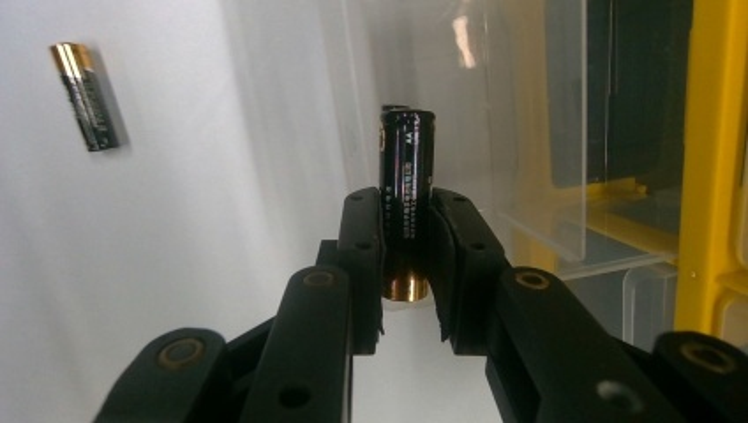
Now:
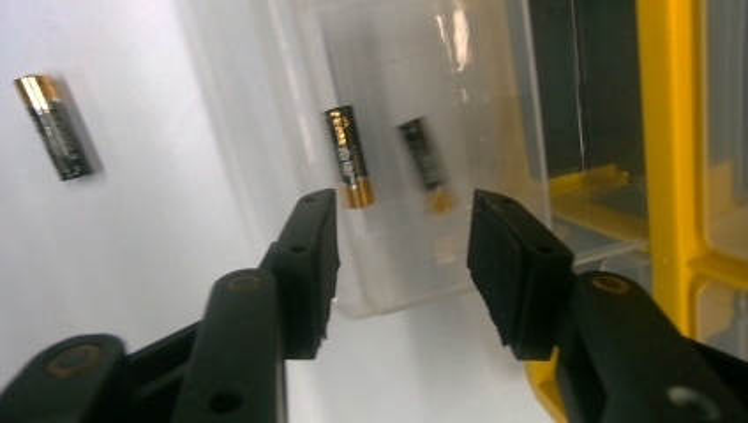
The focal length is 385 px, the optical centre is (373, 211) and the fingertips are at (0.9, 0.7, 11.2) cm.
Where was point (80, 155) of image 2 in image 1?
[108, 127]
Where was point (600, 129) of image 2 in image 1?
[624, 142]
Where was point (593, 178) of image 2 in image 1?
[613, 190]
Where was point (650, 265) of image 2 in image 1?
[675, 278]
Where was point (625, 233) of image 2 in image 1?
[651, 245]
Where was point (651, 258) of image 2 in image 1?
[678, 271]
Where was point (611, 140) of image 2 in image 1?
[634, 153]
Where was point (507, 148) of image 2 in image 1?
[530, 154]
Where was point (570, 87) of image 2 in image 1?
[601, 97]
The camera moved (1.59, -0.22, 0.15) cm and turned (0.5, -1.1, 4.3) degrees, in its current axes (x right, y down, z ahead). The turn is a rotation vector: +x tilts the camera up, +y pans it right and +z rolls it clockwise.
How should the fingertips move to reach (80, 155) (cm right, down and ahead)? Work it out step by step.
In image 1: (108, 127)
Lens distortion: small
Corrected for the turn = (108, 127) rotated by (-0.5, 1.1, -4.3) degrees = (114, 151)
Shift in x = 114 - 80 = 34 px
Pixels from centre = 114 - 373 = -259 px
Depth = (focal length * move right - pixels from centre * move ahead) / shift = (385 * 1.59 - (-259) * 0.15) / 34 = (612.15 - (-38.85)) / 34 = 651 / 34 = 19.1 cm
Right of the camera ≈ -14.7 cm
Down from the camera ≈ -2.8 cm
From the fingertips = (right, down, depth) - fingertips = (-14.7, -2.8, 19.1) - (0.9, 0.7, 11.2) = (-15.6, -3.5, 7.9) cm
Between the fingers? no
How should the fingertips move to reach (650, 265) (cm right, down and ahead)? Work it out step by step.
In image 1: (675, 278)
Lens distortion: small
Corrected for the turn = (675, 278) rotated by (-0.5, 1.1, -4.3) degrees = (692, 259)
Shift in x = 692 - 650 = 42 px
Pixels from centre = 692 - 373 = 319 px
Depth = (focal length * move right - pixels from centre * move ahead) / shift = (385 * 1.59 - 319 * 0.15) / 42 = (612.15 - 47.85) / 42 = 564.3 / 42 = 13.4 cm
Right of the camera = (x - centre x) * depth / focal length = (650 - 373) * 13.4 / 385 = 9.6 cm
Down from the camera = (y - centre y) * depth / focal length = (265 - 211) * 13.4 / 385 = 1.9 cm
From the fingertips = (right, down, depth) - fingertips = (9.6, 1.9, 13.4) - (0.9, 0.7, 11.2) = (8.7, 1.2, 2.2) cm
Between the fingers? no
